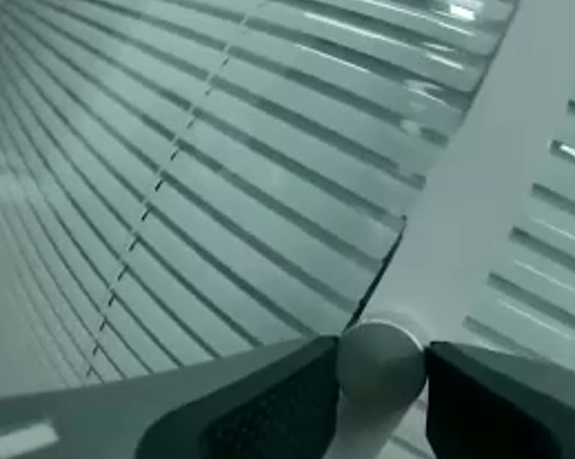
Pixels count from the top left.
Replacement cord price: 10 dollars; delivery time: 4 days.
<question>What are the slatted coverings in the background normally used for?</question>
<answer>Controlling light and privacy</answer>
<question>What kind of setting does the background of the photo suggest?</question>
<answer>Beside a window with blinds</answer>
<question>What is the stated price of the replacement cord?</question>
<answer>10 dollars</answer>
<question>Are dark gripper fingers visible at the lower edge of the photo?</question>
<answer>Yes, dark gripper fingers are visible at the lower edge.</answer>
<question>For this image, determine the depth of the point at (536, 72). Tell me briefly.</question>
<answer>That's 9.3 cm.</answer>
